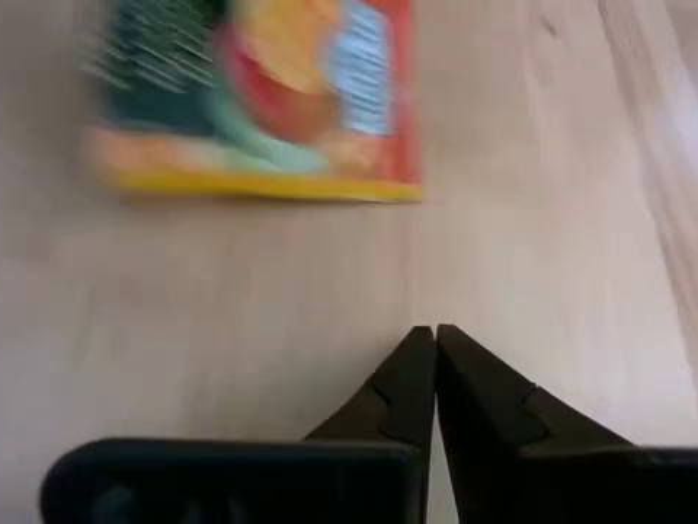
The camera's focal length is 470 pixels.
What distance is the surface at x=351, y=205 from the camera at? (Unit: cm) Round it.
Close to 12 centimetres.
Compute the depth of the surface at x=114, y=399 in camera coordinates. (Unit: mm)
88 millimetres or so.
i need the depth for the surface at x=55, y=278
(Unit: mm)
That's 93 millimetres.
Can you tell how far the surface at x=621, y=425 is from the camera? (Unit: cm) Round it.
Roughly 12 centimetres from the viewpoint.
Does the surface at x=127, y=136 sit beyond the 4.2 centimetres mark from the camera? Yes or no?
yes
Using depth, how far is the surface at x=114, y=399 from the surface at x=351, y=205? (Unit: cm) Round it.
Best guess: 7 centimetres.
